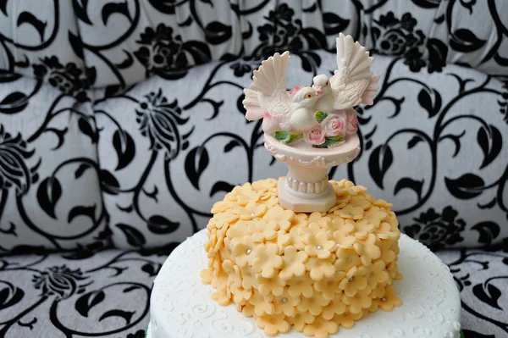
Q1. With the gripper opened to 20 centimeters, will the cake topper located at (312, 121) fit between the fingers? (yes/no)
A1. yes

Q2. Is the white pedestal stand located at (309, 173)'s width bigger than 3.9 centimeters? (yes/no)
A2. yes

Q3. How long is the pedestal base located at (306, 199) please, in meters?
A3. 0.038 meters

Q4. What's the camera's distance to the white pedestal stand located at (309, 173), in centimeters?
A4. 49.9 centimeters

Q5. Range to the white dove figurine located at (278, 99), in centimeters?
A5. 49.4 centimeters

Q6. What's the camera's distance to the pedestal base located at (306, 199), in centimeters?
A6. 50.6 centimeters

